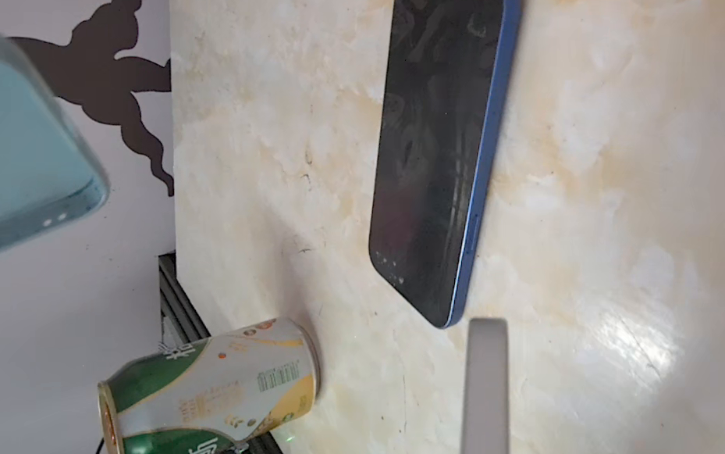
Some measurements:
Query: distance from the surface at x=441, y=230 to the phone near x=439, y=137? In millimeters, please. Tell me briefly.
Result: They're about 38 mm apart.
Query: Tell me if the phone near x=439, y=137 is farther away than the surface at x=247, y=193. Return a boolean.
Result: false
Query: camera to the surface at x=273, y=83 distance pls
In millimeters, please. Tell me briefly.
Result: Its depth is about 377 mm.
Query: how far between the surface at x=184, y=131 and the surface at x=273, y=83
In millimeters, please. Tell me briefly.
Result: My estimate is 218 mm.
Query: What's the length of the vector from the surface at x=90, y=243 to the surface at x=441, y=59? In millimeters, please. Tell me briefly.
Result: ~582 mm
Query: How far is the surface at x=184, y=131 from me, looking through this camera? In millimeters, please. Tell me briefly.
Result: It's roughly 566 mm from the lens.
